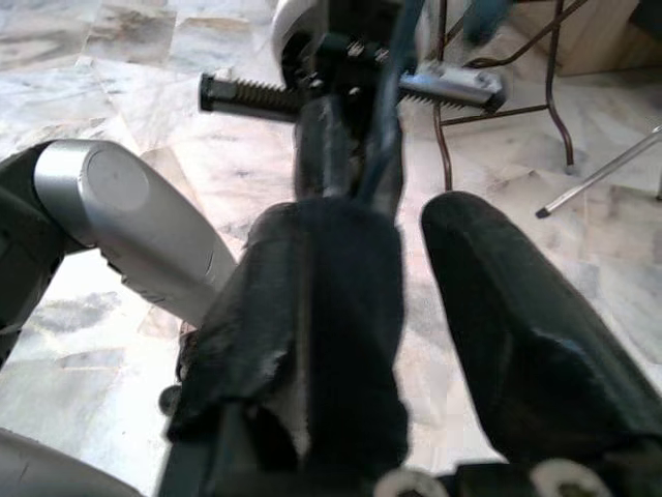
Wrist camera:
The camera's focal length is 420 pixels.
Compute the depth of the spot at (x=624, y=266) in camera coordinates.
104.1 cm
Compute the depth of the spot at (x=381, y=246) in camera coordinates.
10.0 cm
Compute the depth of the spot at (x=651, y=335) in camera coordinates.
93.5 cm
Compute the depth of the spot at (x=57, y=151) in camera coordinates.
29.8 cm
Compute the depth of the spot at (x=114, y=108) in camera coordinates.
127.0 cm
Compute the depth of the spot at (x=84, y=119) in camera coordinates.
123.0 cm
